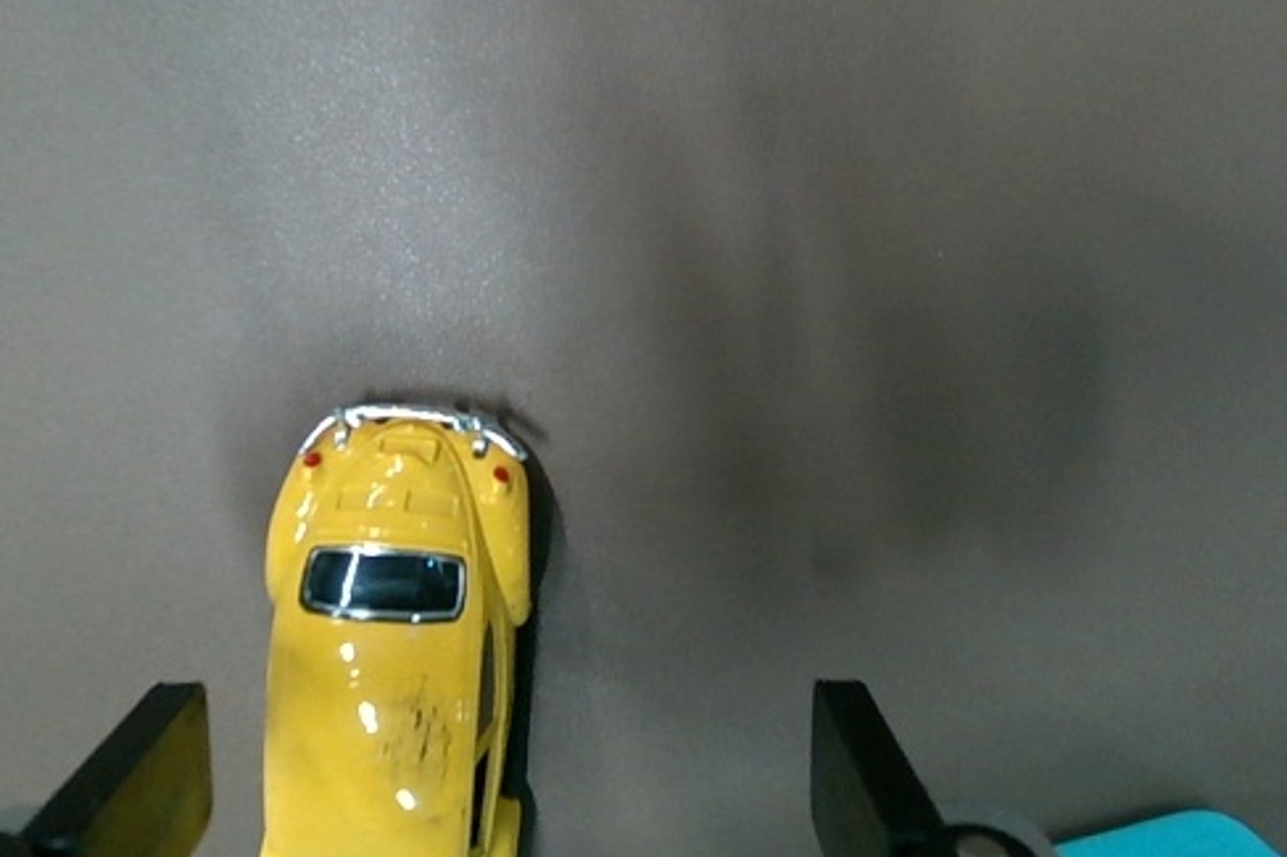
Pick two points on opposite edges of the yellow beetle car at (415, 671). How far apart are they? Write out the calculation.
True span: about 3.9 cm
Endpoints: (271, 667), (514, 675)
Apparent span = sqrt((514 - 271)^2 + (675 - 667)^2) = 243 px
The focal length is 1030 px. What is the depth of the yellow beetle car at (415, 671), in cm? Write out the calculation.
Depth = focal length * true span / apparent span = 1030 * 3.9 / 243 = 16.5 cm
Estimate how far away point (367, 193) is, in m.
0.18
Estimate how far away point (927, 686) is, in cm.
19.2
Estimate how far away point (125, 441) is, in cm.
18.8
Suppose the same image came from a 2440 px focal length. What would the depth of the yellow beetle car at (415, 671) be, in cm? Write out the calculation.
Depth = focal length * true span / apparent span = 2440 * 3.9 / 243 = 39.2 cm
